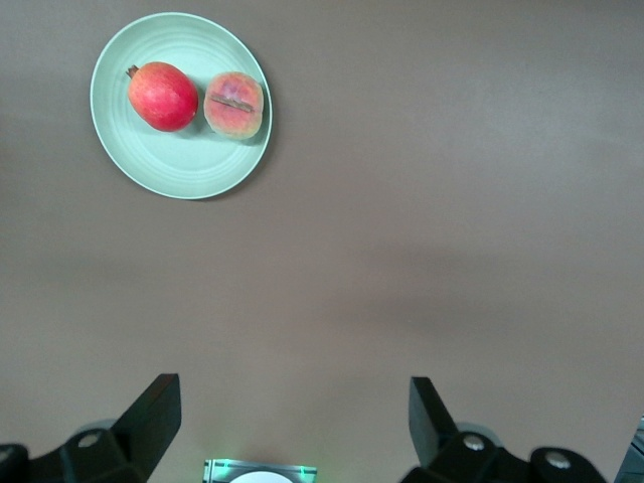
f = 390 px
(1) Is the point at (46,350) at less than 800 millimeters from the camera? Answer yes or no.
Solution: Yes
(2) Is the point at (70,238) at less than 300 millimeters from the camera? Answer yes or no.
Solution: No
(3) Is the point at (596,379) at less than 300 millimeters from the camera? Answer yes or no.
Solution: No
